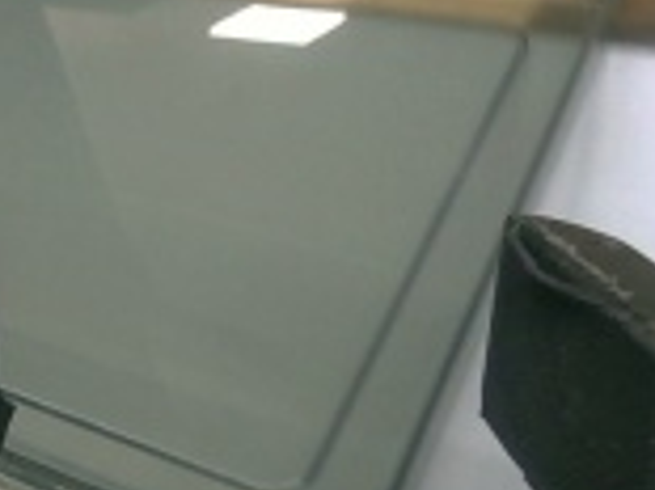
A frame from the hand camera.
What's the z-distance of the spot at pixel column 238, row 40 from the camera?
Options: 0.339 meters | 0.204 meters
0.204 meters
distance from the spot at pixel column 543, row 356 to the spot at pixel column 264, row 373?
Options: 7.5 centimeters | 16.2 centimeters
7.5 centimeters
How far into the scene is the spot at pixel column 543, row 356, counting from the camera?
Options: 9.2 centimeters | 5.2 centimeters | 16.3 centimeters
9.2 centimeters
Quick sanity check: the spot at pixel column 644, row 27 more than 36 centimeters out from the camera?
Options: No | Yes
No
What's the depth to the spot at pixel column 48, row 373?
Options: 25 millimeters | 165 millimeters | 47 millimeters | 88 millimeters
165 millimeters
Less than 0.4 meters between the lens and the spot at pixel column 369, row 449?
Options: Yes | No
Yes
